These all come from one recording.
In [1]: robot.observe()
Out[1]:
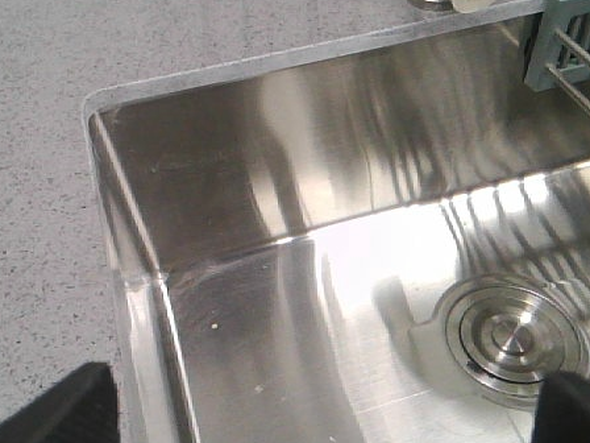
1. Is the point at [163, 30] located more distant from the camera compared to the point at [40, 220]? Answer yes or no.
yes
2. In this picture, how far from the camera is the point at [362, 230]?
526 millimetres
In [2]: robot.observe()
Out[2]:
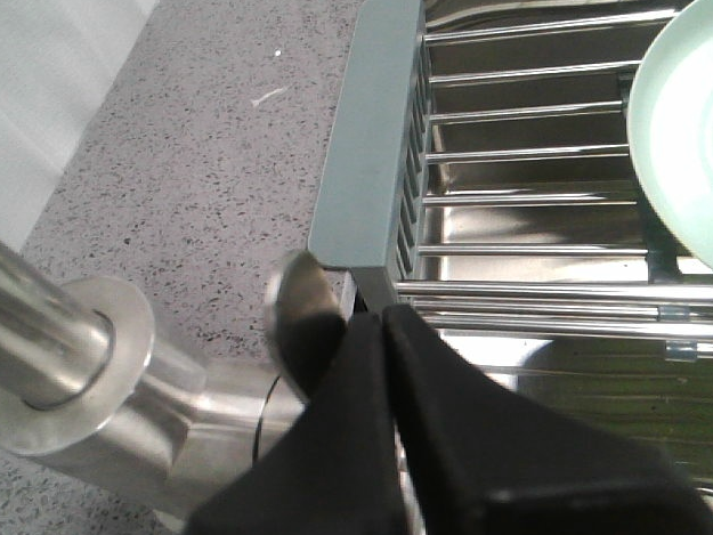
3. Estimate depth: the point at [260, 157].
289 millimetres
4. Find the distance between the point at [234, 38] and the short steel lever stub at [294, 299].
294 millimetres
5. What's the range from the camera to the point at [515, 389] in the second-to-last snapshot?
549 millimetres
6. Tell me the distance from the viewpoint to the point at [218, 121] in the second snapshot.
310 millimetres
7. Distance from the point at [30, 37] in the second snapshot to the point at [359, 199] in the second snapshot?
195 millimetres
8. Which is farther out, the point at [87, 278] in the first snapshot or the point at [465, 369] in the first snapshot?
the point at [465, 369] in the first snapshot
